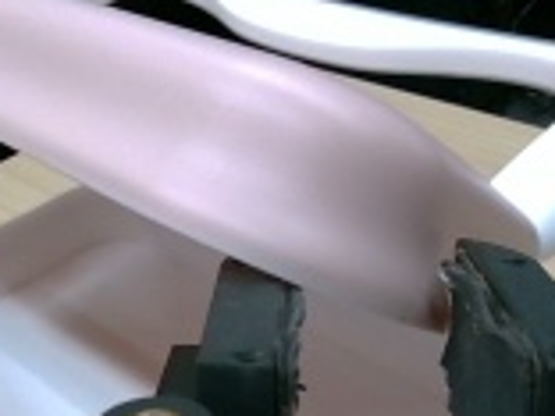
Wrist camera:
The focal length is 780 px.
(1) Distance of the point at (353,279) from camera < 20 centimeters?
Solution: Yes
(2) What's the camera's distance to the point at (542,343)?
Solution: 7.2 centimeters
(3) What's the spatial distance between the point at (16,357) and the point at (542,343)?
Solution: 24.5 centimeters
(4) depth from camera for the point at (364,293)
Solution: 9.3 centimeters
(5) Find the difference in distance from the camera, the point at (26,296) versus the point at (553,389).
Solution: 23.1 centimeters
